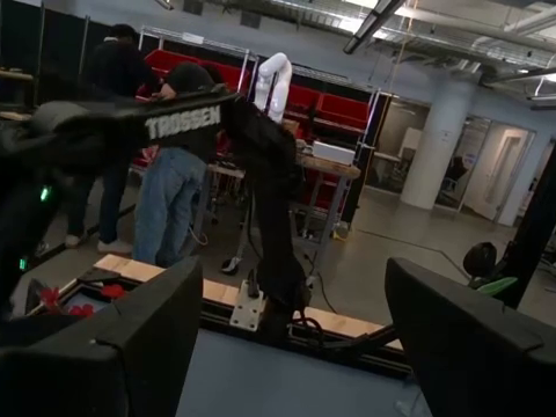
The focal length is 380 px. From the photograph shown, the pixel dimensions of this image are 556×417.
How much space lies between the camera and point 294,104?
4.122m

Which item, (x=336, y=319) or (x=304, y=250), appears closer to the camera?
(x=336, y=319)

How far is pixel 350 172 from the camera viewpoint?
247.2 cm

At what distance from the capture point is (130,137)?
1.117 feet

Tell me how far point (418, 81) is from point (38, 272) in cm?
469.2

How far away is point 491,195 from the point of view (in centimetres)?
516.4

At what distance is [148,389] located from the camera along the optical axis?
0.219 feet

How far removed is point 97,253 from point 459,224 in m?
4.532

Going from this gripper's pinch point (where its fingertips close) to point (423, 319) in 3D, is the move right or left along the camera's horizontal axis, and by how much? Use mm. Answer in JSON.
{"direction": "right", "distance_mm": 27}

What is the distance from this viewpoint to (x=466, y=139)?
505.7 centimetres

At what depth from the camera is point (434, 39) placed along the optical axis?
465.1cm

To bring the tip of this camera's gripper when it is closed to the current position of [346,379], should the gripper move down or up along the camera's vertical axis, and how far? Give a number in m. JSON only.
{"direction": "down", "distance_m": 0.275}

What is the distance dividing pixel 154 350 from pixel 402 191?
5444mm

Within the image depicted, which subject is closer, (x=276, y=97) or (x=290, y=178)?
(x=290, y=178)

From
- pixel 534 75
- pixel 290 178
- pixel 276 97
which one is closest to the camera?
pixel 290 178

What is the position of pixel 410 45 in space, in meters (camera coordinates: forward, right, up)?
(4.783, 1.670, 2.055)

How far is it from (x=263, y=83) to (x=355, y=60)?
2655 mm

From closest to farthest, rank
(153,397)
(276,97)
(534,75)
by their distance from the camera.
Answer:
1. (153,397)
2. (276,97)
3. (534,75)

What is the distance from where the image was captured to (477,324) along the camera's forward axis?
0.227ft

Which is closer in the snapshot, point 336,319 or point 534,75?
point 336,319

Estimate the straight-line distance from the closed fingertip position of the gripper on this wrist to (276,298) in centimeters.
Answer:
56.7

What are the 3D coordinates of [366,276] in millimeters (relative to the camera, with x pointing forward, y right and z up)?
(3393, 793, -608)

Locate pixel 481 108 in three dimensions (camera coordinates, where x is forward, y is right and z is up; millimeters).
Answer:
(4950, 2642, 1305)

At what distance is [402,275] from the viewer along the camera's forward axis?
0.319 ft

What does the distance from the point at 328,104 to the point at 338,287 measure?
212.0cm

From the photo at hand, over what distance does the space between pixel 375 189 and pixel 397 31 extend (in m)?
2.010

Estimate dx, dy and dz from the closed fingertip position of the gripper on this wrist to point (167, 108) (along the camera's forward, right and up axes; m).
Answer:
(0.263, -0.118, 0.121)
